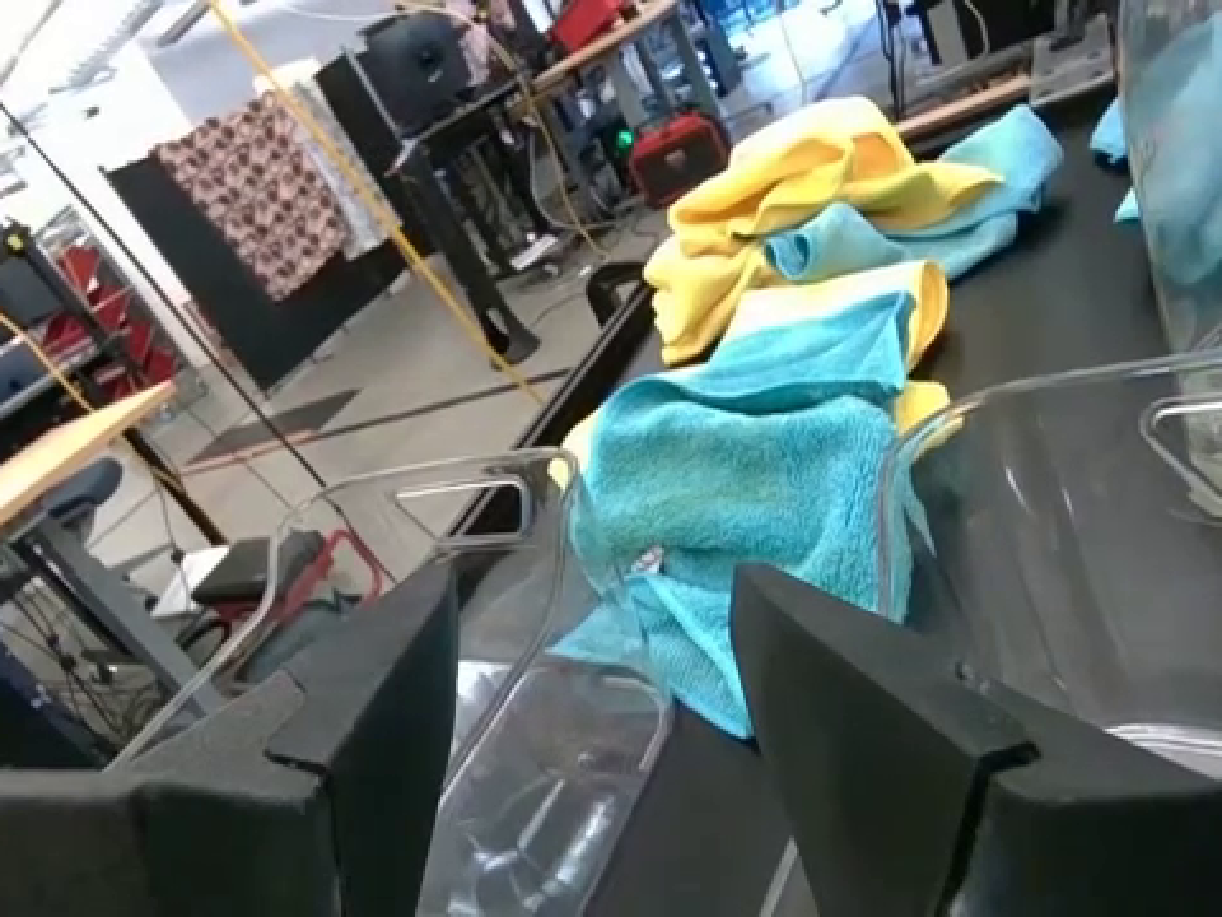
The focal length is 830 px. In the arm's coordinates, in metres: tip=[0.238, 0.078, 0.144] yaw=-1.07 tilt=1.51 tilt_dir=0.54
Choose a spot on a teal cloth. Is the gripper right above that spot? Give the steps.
Teal cloth: pixel (739, 444)
Spot straight below the gripper: below the picture
Gap right in the picture ≈ 0.036 m
Gap up in the picture ≈ 0.221 m
Picture right, in the arm's axes = (cos(yaw), sin(yaw)) = (cos(-1.07), sin(-1.07)) = (0.480, -0.877)
Picture up, in the arm's axes = (-sin(yaw), cos(yaw)) = (0.877, 0.480)
Move = gap right · picture right + gap up · picture up = 0.036 · (0.480, -0.877) + 0.221 · (0.877, 0.480) = (0.211, 0.075) m
Target = tip + move = (0.238, 0.078) + (0.211, 0.075) = (0.449, 0.153) m
Distance to move = √(0.211² + 0.075²) = 0.224 m
Lined up (within 0.02 m)? 0.224 ≥ 0.02, so no
